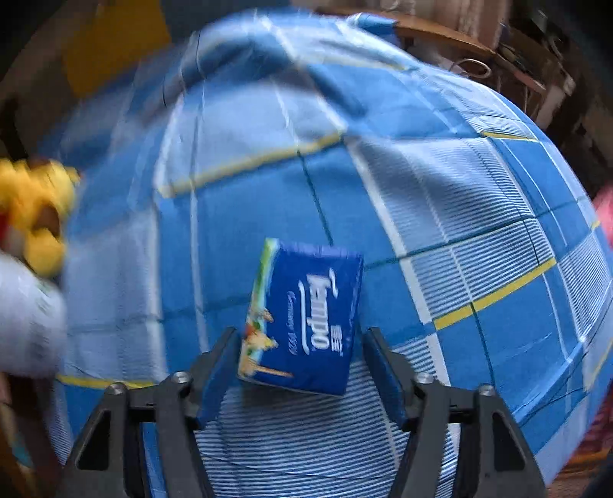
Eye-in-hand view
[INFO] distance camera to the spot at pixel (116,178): 0.201 m
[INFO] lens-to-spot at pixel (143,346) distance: 0.134 m
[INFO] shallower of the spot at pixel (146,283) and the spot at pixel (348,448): The spot at pixel (348,448)
